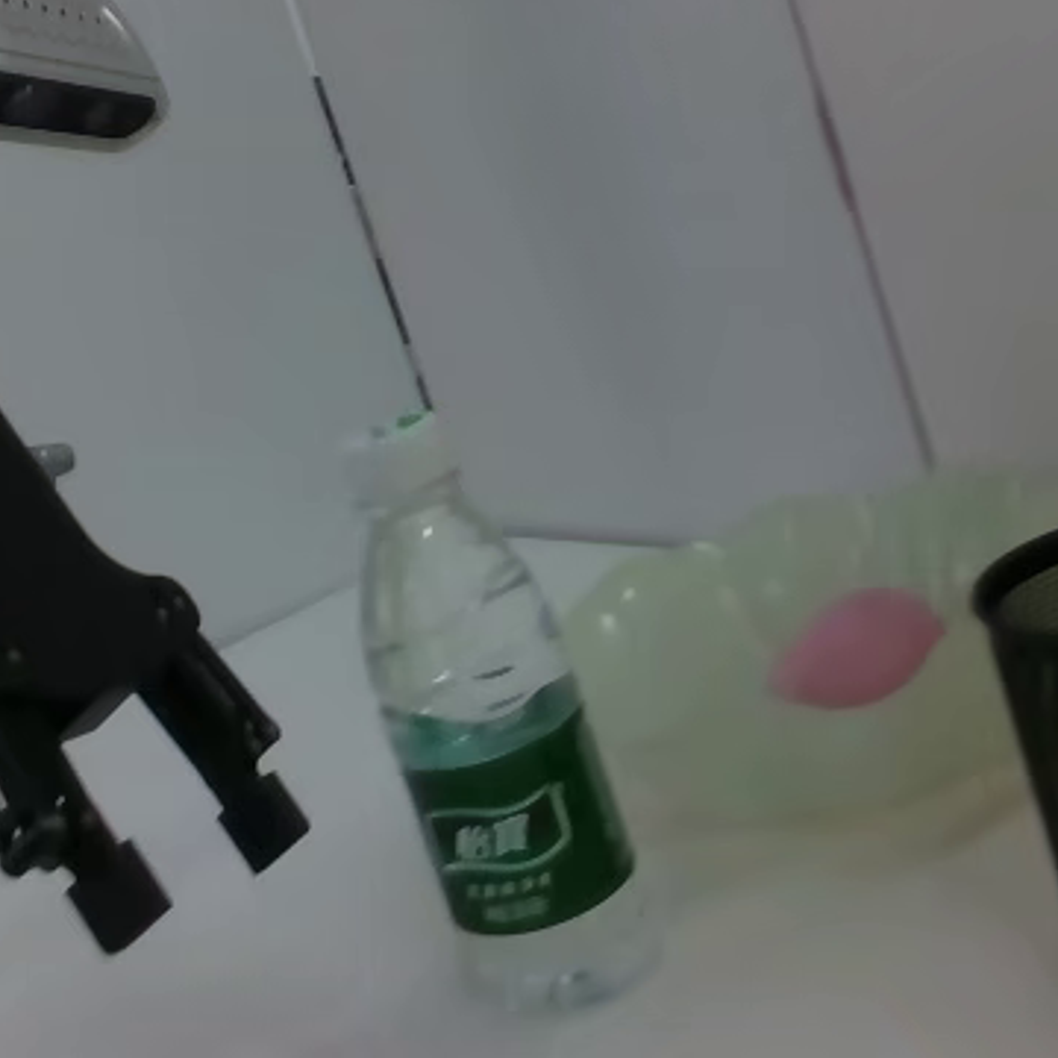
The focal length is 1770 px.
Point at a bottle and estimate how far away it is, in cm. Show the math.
Position in the image: (480, 703)
Edge pixels: (394, 745), (575, 683)
Size in the image = sqrt((575 - 394)^2 + (745 - 683)^2) = 191 px
Actual size ≈ 5.7 cm
Distance from the camera = focal length * actual size / size in the image = 1770 * 5.7 / 191 = 52.8 cm
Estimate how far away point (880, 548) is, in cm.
71.2
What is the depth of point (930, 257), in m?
0.714
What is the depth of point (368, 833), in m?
0.710
